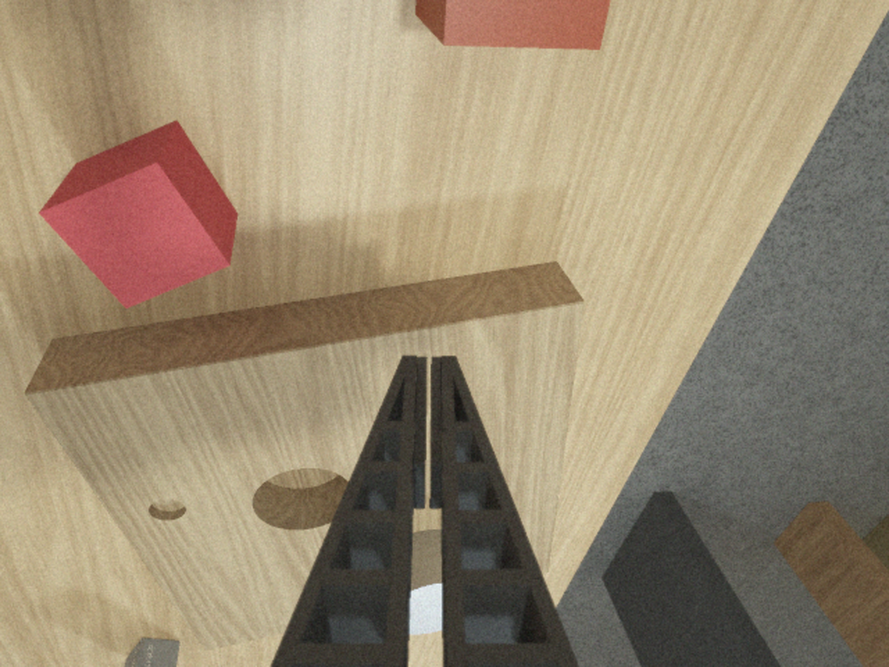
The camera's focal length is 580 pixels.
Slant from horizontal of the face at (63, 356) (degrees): 90
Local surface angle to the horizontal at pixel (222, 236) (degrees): 90
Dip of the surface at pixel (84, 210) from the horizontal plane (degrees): 0
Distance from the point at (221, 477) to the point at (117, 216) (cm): 10.6
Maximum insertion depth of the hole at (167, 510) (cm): 0.4
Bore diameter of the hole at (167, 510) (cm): 1.3
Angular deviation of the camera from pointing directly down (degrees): 40
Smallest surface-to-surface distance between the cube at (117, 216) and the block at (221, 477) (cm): 2.7
